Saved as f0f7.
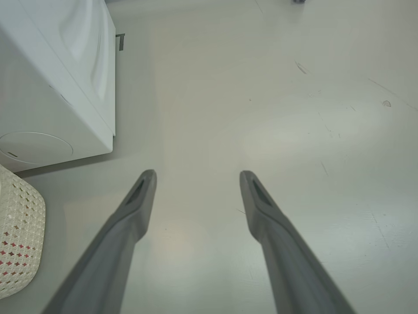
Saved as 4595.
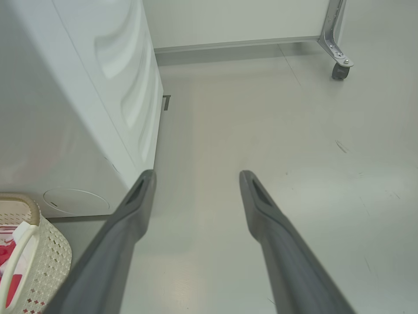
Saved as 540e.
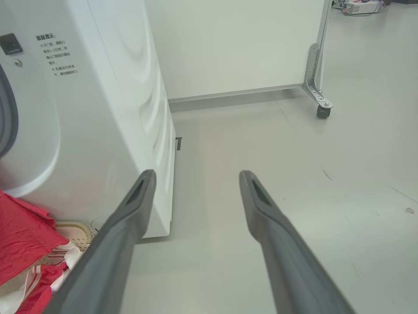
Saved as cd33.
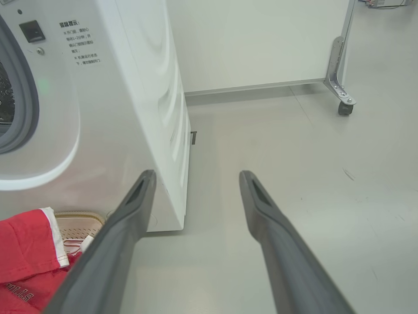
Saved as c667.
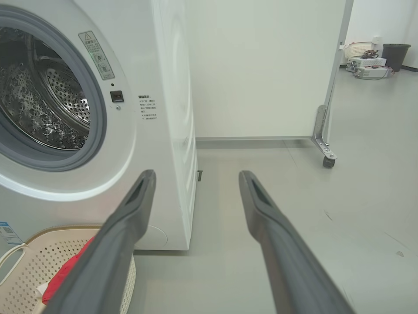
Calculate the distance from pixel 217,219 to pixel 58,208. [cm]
45.8 centimetres

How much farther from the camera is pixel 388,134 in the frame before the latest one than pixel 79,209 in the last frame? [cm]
22.7 centimetres

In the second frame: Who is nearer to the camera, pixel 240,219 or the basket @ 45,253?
the basket @ 45,253

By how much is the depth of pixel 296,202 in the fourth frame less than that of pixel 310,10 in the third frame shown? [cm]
23.1 centimetres

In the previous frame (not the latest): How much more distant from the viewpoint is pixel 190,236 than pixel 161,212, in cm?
6.4 centimetres

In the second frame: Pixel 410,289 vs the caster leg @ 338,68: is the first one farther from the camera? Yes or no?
no

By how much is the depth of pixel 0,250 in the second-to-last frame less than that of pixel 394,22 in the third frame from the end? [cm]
162.8 centimetres

